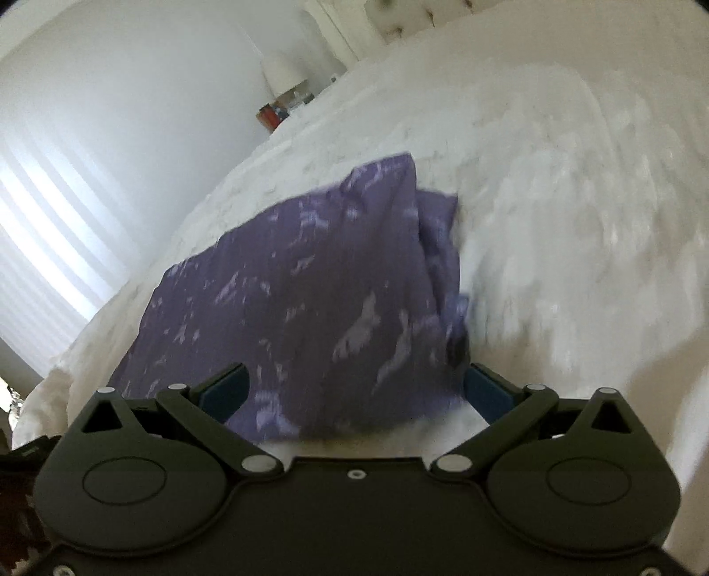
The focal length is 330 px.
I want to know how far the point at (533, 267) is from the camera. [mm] 182
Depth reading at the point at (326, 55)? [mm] 1125
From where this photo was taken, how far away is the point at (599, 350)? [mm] 128
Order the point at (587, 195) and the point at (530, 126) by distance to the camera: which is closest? point at (587, 195)
